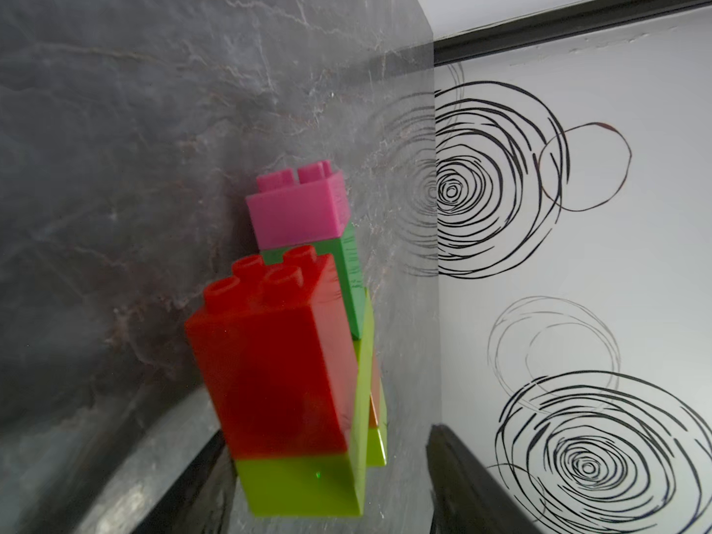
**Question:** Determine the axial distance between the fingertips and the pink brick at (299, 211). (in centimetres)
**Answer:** 3.7cm.

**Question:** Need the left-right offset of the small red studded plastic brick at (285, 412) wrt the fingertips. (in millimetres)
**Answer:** From here, 10mm to the left.

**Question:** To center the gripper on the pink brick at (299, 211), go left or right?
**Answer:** Pretty sure it's left.

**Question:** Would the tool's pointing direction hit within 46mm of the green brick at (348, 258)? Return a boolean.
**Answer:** true

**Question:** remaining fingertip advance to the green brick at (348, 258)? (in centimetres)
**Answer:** 3.7cm or so.

